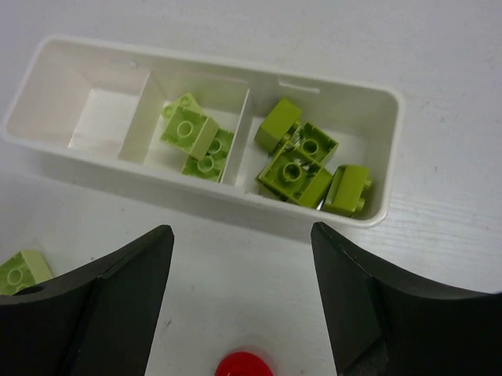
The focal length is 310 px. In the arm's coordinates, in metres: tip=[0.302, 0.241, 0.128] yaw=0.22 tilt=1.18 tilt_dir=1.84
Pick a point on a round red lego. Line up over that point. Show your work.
Round red lego: at (241, 363)
Where the gripper would land: (263, 252)
Error right in the image ≈ -0.018 m
Error up in the image ≈ -0.081 m
Image right, in the arm's axes = (cos(yaw), sin(yaw)) = (cos(0.22), sin(0.22)) = (0.976, 0.218)
Image up, in the arm's axes = (-sin(yaw), cos(yaw)) = (-0.218, 0.976)
Move = error right × image right + error up × image up = -0.018 × (0.976, 0.218) + (-0.081) × (-0.218, 0.976) = (0.000, -0.083) m
Goal = tip + move = (0.302, 0.241) + (0.000, -0.083) = (0.302, 0.158) m
Length of the move = √(0.000² + (-0.083)²) = 0.083 m
Lined up before the move (within 0.02 m)? 0.083 ≥ 0.02, so no
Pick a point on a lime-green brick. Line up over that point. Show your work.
Lime-green brick: at (343, 200)
Where the gripper would land: (263, 252)
Error right in the image ≈ 0.058 m
Error up in the image ≈ 0.028 m
Image right, in the arm's axes = (cos(yaw), sin(yaw)) = (cos(0.22), sin(0.22)) = (0.976, 0.218)
Image up, in the arm's axes = (-sin(yaw), cos(yaw)) = (-0.218, 0.976)
Move = error right × image right + error up × image up = 0.058 × (0.976, 0.218) + 0.028 × (-0.218, 0.976) = (0.051, 0.040) m
Goal = tip + move = (0.302, 0.241) + (0.051, 0.040) = (0.353, 0.281) m
Length of the move = √(0.051² + 0.040²) = 0.065 m
Lined up before the move (within 0.02 m)? 0.065 ≥ 0.02, so no
